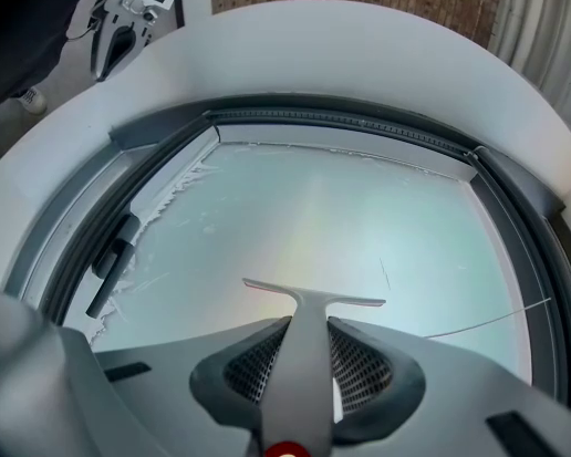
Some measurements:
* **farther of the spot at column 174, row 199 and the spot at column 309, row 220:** the spot at column 174, row 199
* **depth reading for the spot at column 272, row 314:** 17.4 centimeters
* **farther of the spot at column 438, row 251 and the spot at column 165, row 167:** the spot at column 165, row 167
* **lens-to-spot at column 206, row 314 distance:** 18.0 centimeters
